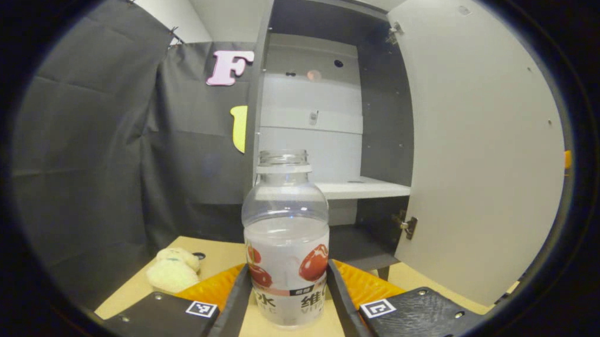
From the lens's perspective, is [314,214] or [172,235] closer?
[314,214]

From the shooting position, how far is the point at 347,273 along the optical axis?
113 mm

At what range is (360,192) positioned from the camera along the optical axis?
1.161 ft

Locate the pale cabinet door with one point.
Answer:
(474, 145)

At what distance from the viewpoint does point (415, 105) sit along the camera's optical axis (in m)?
0.367

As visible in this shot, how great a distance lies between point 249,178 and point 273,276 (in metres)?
0.230

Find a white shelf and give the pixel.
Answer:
(363, 187)

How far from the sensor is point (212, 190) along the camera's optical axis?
85.4 centimetres

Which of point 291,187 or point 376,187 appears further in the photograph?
point 376,187

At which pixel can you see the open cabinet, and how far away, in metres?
[322,105], 0.616 metres

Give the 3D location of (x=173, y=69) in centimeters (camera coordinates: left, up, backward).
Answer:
(80.8, 73.6, -86.1)

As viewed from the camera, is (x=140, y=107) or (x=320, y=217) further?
(x=140, y=107)

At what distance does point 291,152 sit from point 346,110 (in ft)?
1.925

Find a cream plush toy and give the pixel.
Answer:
[172, 273]

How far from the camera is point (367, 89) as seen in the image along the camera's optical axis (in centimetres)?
59.6

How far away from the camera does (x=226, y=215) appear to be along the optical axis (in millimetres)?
865

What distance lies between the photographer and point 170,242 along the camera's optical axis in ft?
2.582

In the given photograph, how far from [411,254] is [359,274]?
33.9 cm

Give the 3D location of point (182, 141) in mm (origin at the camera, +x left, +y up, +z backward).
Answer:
(596, 155, -819)

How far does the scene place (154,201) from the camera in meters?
0.758

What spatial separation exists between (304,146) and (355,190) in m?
0.289
